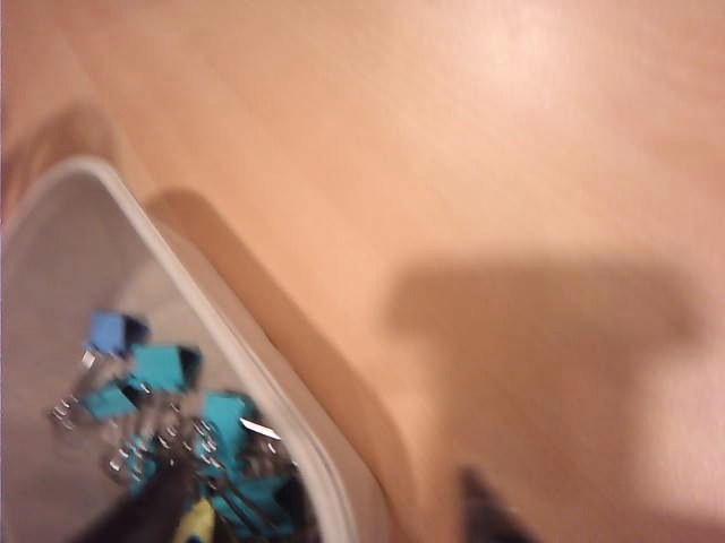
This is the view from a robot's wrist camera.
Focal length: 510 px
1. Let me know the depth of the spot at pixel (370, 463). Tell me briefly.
6.2in, roughly.
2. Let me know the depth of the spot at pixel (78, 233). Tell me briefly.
8.3in, roughly.
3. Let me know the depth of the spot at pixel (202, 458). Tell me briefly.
6.8in, roughly.
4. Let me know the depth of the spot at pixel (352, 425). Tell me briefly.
6.4in, roughly.
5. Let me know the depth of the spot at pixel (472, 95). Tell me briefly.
6.4in, roughly.
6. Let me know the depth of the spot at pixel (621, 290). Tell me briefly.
5.2in, roughly.
